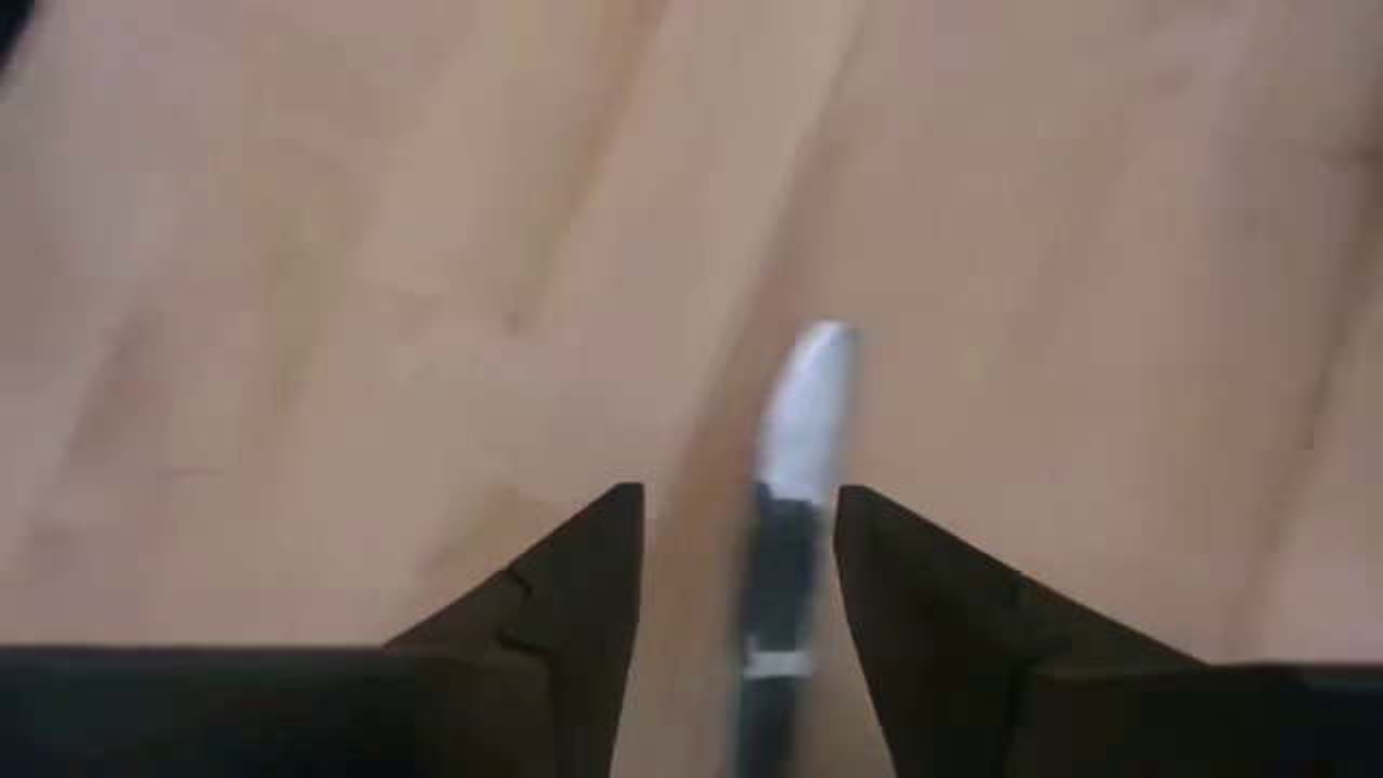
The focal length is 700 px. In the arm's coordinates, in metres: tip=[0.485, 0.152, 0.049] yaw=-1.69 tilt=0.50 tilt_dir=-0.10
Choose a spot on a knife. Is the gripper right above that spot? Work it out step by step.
Knife: pixel (789, 487)
Going straight down, the gripper lands at: (734, 504)
Gap right in the image ≈ 0.014 m
Gap up in the image ≈ 0.004 m
Image right, in the arm's axes = (cos(yaw), sin(yaw)) = (cos(-1.69), sin(-1.69)) = (-0.119, -0.993)
Image up, in the arm's axes = (-sin(yaw), cos(yaw)) = (0.993, -0.119)
Move = gap right × image right + gap up × image up = 0.014 × (-0.119, -0.993) + 0.004 × (0.993, -0.119) = (0.002, -0.014) m
Goal = tip + move = (0.485, 0.152) + (0.002, -0.014) = (0.487, 0.138) m
Distance to move = √(0.002² + (-0.014)²) = 0.014 m
Lined up (within 0.02 m)? 0.014 < 0.02, so yes
